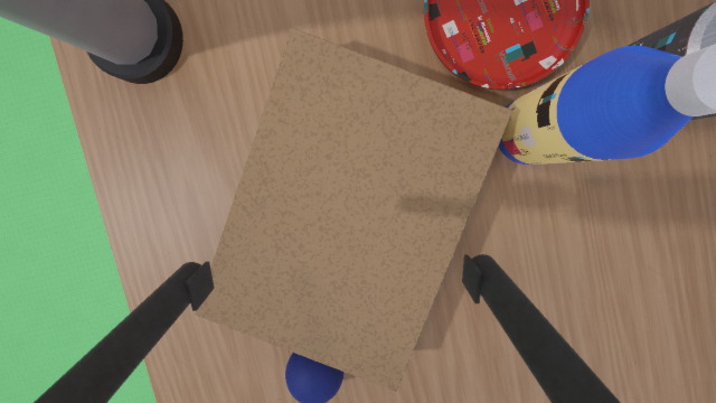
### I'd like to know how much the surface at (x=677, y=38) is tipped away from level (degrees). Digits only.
90

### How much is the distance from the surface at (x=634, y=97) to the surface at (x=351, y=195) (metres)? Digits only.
0.18

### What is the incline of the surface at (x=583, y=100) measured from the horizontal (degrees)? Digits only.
60

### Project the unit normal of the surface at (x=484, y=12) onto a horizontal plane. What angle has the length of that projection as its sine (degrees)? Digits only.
0

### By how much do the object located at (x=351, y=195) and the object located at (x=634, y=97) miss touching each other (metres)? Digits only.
0.01

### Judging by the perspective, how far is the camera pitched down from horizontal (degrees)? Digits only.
85

